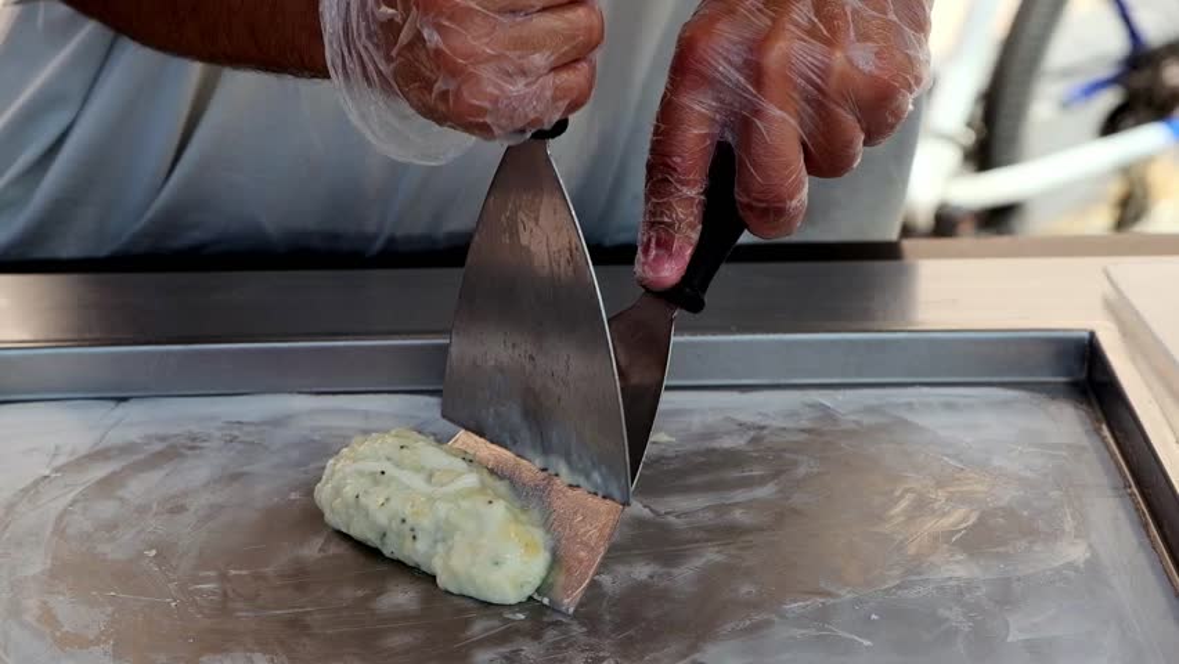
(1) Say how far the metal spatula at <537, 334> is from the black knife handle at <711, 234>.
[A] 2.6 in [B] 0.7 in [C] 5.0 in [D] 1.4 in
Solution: [A] 2.6 in
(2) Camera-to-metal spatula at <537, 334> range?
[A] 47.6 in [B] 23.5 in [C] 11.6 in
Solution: [B] 23.5 in
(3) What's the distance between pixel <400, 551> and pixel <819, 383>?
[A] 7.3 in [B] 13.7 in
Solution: [A] 7.3 in
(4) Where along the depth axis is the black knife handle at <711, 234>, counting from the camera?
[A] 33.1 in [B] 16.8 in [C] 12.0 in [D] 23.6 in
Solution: [D] 23.6 in
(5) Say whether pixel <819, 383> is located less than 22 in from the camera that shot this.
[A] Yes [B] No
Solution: [B] No
